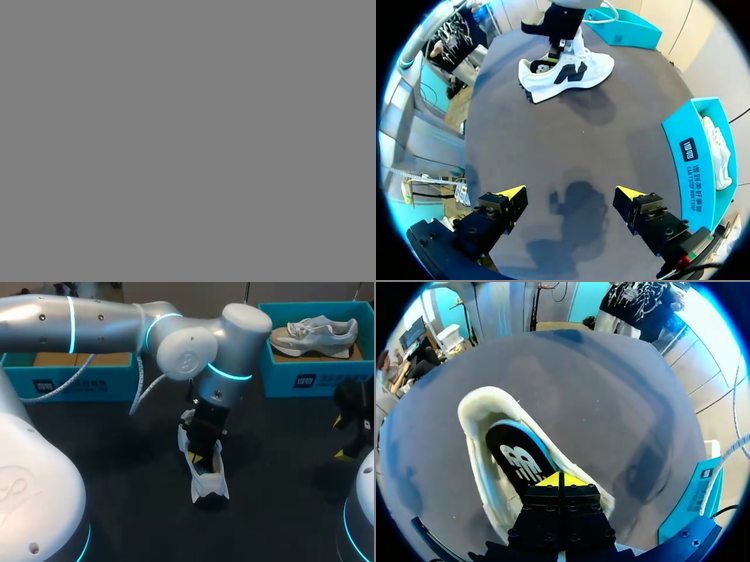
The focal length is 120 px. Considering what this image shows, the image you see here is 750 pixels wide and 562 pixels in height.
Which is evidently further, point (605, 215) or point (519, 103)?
point (519, 103)

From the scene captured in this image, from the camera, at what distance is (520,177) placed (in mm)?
280

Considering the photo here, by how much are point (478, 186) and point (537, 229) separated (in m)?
0.214

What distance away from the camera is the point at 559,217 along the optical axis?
25.2 centimetres

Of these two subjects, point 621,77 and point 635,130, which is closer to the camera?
point 635,130

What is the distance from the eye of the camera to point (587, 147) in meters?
0.292

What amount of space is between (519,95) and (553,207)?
1.105 ft

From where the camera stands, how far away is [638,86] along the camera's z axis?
335 millimetres

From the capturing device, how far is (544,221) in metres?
0.250

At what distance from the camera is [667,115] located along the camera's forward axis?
30.5cm

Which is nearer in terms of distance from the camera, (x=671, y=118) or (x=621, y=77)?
(x=671, y=118)

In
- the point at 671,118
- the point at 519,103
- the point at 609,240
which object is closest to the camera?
the point at 609,240

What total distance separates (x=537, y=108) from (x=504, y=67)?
0.307m

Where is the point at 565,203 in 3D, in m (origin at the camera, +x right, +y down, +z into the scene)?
(-0.015, 0.137, 0.261)

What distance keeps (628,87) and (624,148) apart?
205 mm

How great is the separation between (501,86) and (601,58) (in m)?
0.362

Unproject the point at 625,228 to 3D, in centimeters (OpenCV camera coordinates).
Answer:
(13.5, 21.4, 23.3)

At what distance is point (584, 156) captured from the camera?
0.940 feet

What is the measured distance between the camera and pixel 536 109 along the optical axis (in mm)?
327

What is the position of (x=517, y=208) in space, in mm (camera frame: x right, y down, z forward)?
(-40, 49, 77)

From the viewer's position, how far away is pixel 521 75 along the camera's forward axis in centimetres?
24.4

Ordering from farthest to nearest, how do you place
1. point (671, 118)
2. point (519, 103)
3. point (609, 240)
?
point (519, 103)
point (671, 118)
point (609, 240)

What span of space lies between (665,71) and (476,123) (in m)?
0.796
